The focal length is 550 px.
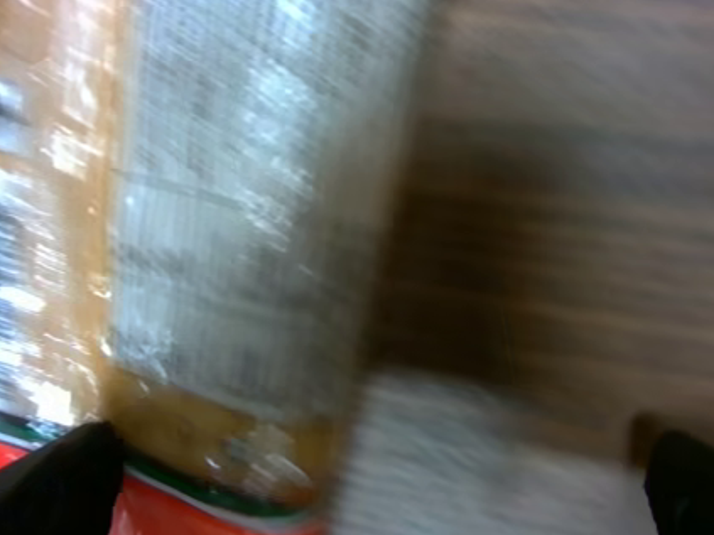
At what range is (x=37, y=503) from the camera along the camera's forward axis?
78mm

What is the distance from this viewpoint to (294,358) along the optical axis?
0.089m

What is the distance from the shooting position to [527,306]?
10.3 centimetres

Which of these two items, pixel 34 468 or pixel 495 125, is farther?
pixel 495 125

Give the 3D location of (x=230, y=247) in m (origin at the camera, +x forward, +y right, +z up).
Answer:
(0.086, -0.019, 0.003)

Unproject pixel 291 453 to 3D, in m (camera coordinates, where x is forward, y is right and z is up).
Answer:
(0.093, -0.011, -0.031)

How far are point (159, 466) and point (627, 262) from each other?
91 mm

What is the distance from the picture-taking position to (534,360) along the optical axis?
10.5 cm

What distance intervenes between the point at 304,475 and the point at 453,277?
45mm

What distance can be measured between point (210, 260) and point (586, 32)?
0.076 meters

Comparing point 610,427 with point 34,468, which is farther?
point 610,427

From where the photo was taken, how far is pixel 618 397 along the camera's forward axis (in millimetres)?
102

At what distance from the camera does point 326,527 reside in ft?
0.394

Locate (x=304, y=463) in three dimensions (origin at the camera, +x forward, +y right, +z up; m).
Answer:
(0.094, -0.009, -0.033)

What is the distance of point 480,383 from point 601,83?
6.1 centimetres

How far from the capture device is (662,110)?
93mm

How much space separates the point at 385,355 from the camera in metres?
0.111

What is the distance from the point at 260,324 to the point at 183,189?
2.4cm

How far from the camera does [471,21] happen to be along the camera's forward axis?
9.8 centimetres

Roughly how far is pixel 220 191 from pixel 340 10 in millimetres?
32
